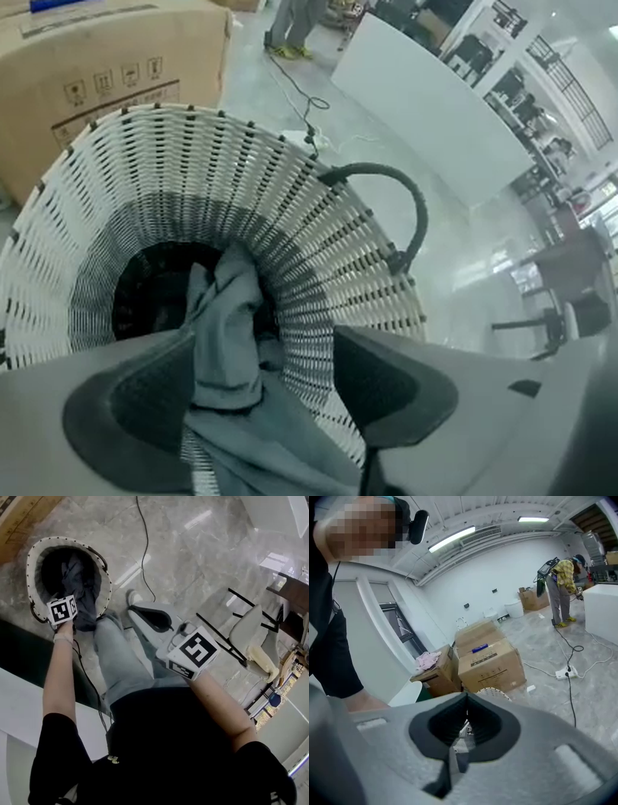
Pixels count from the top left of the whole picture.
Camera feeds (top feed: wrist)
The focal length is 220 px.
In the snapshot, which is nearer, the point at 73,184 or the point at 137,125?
the point at 73,184

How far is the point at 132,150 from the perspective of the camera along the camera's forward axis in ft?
0.637

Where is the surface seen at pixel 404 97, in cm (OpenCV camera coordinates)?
(71.0, -100.9, 131.5)

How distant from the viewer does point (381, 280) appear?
0.856ft

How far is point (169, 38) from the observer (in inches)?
9.63

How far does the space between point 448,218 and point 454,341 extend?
765 mm

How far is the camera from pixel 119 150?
7.04 inches

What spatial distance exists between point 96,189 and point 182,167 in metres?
0.116

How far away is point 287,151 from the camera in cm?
24.2

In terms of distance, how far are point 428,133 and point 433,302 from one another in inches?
45.33

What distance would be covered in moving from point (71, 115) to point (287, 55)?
172.9 centimetres

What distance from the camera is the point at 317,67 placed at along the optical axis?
150.7 centimetres

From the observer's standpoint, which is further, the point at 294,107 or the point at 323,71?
the point at 323,71

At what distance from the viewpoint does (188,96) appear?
40.2cm

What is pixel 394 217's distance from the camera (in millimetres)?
1046

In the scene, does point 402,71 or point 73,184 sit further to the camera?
point 402,71

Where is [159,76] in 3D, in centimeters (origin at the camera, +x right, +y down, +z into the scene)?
(-28.5, -34.7, 29.5)
